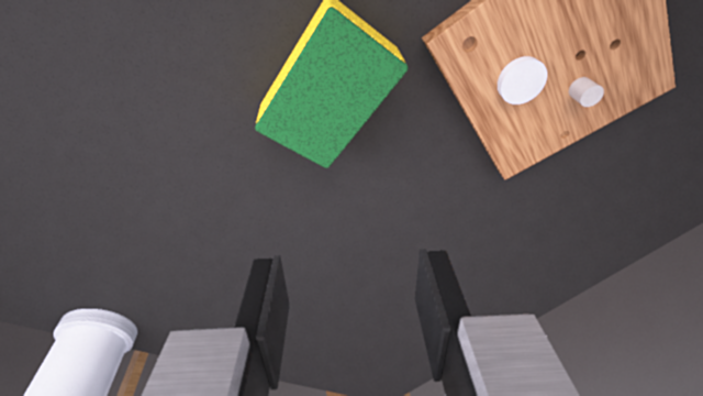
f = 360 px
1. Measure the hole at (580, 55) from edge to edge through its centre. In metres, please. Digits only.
0.008
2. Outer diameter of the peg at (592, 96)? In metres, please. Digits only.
0.017
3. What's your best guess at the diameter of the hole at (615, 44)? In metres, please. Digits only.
0.008
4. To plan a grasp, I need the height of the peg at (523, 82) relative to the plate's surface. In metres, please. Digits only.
0.007
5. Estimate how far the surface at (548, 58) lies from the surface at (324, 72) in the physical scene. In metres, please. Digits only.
0.174
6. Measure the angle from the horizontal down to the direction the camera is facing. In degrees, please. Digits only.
50
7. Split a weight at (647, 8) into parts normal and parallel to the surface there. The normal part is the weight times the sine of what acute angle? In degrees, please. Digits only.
90
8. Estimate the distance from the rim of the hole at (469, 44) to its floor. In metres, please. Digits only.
0.006
